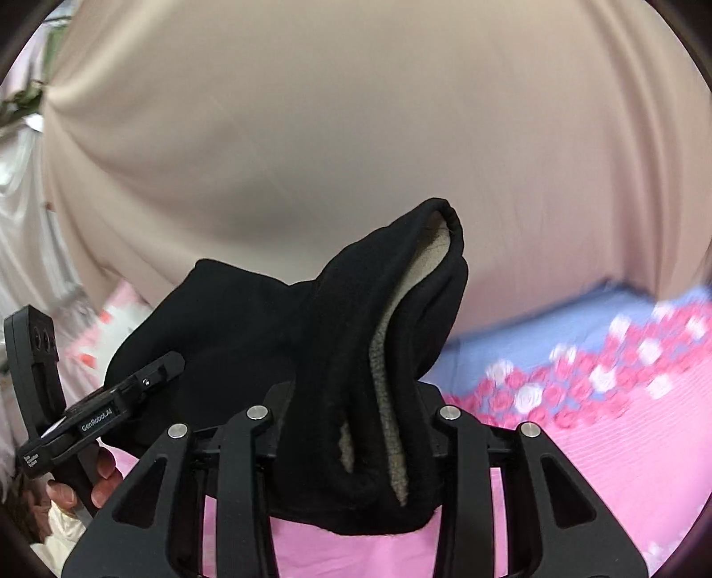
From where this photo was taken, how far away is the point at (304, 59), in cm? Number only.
14.9
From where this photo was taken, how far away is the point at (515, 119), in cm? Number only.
14.2
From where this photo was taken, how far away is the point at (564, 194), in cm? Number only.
16.1
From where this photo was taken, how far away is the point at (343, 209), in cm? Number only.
21.9
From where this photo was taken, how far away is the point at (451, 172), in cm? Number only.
17.8
